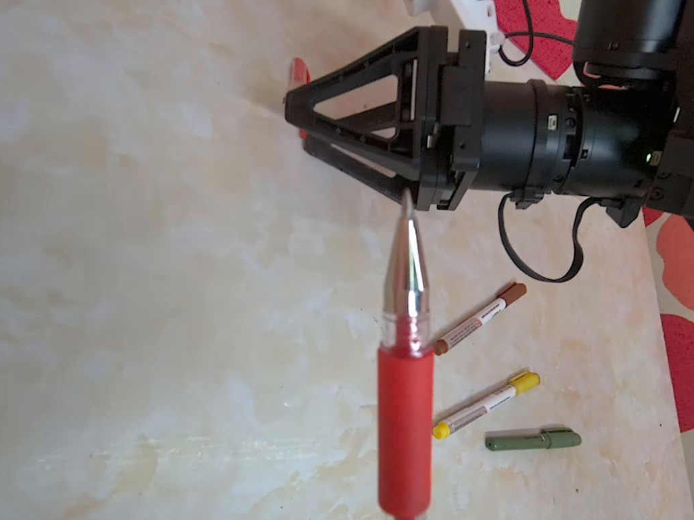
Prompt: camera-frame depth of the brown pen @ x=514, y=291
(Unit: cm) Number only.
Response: 42.6

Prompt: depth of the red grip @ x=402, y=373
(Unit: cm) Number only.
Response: 8.0

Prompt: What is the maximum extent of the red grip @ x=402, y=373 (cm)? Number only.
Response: 2.8

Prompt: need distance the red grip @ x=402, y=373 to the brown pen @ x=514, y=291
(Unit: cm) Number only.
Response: 36.3

